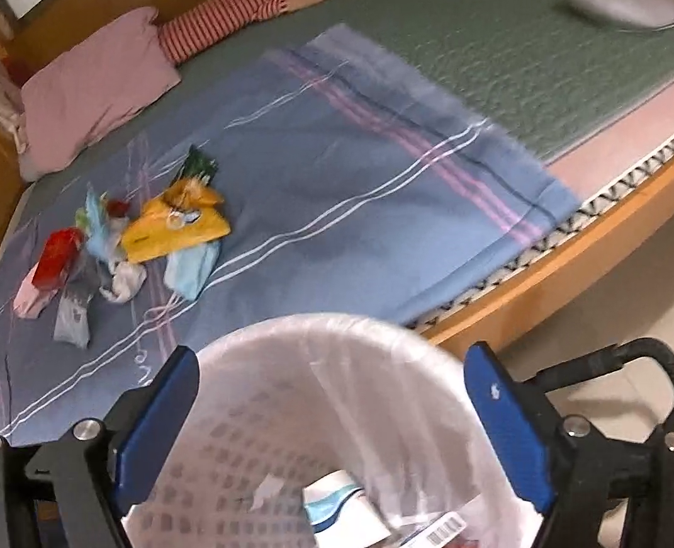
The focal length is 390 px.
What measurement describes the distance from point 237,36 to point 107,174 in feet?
2.002

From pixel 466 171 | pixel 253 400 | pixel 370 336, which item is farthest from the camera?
pixel 466 171

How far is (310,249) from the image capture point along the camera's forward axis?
365 mm

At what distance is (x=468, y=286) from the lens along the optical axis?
30.2 centimetres

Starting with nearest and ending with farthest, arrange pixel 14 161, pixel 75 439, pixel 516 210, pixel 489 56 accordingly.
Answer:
pixel 75 439
pixel 516 210
pixel 489 56
pixel 14 161

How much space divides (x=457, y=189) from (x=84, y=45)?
4.049 ft

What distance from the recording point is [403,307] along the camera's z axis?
308mm

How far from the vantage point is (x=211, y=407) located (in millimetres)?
268

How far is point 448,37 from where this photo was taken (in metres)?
0.546

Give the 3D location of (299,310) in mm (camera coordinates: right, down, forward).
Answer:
(-32, 32, 331)

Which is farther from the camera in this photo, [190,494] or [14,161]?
[14,161]

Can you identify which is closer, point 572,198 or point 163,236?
point 572,198

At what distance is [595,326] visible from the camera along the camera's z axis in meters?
0.552

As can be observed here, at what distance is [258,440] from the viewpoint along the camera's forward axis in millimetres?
313

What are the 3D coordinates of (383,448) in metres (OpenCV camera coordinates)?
(0.037, 0.141, 0.290)

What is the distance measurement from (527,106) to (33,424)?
2.401 ft

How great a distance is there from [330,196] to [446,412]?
26.7 cm

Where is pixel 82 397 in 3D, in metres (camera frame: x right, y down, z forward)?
(-0.288, 0.147, 0.356)

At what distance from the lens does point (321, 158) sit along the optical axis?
44.5 cm

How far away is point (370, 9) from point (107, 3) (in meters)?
1.076

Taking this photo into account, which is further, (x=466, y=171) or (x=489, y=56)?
(x=489, y=56)

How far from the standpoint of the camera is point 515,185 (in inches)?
12.90

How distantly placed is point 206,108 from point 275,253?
1.551 feet
